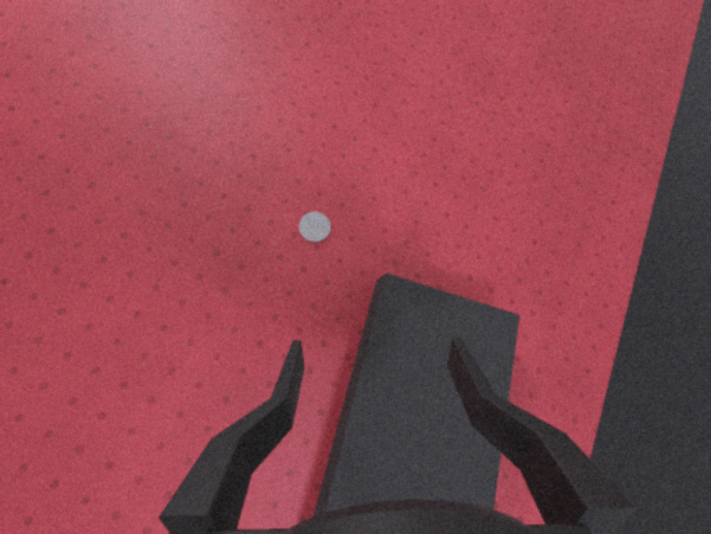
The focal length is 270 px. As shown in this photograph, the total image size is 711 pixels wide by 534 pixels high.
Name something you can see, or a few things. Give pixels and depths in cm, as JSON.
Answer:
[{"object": "box", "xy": [417, 401], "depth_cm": 15.6}, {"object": "coin", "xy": [314, 227], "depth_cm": 19.7}]

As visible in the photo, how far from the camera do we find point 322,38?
0.765 ft

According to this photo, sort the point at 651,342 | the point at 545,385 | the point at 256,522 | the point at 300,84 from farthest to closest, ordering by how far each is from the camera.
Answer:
1. the point at 651,342
2. the point at 300,84
3. the point at 545,385
4. the point at 256,522

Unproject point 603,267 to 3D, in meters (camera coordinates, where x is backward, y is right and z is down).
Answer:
(-0.228, 0.211, 0.001)

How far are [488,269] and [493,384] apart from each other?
88 millimetres

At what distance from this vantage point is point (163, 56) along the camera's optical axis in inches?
8.20

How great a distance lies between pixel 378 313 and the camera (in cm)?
16.2

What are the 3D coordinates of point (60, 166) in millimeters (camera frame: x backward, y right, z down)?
(-182, -200, -68)

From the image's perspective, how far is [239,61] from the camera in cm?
21.7

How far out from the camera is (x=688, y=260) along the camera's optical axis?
130.9 centimetres

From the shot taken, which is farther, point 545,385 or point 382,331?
point 545,385

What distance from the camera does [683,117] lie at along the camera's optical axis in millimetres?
1504

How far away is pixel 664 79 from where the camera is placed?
0.938 feet

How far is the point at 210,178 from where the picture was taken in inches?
7.66

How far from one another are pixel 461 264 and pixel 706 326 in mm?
1889

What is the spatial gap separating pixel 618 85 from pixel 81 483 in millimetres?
538

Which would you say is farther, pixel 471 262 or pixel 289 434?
pixel 471 262

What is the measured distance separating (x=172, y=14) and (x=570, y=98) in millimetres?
362
